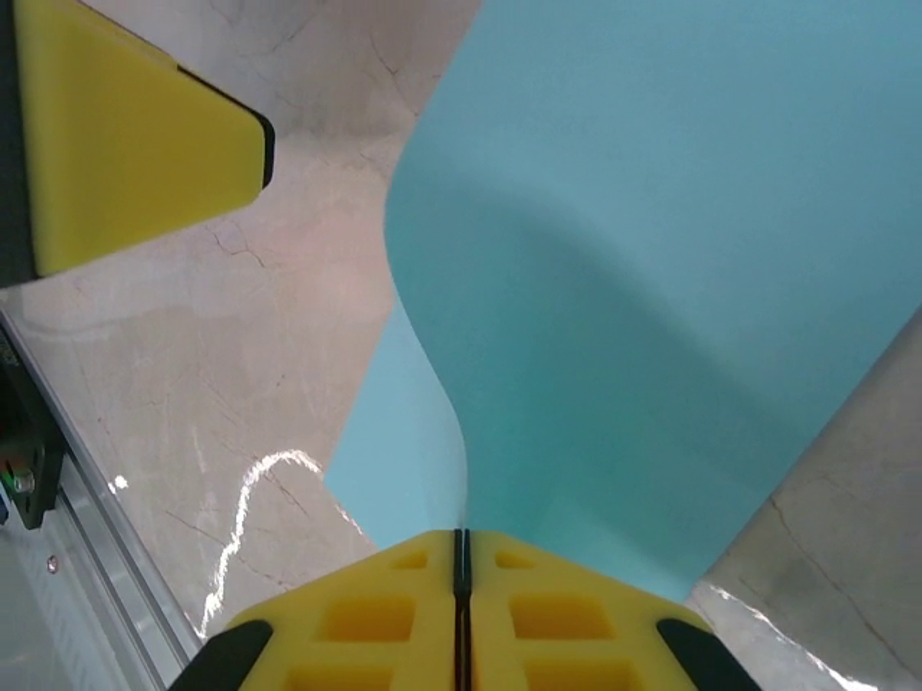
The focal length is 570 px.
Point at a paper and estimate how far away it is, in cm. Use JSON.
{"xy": [649, 288], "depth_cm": 10.9}
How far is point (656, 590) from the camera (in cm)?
11.1
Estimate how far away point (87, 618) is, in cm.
30.5
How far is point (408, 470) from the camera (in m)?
0.15
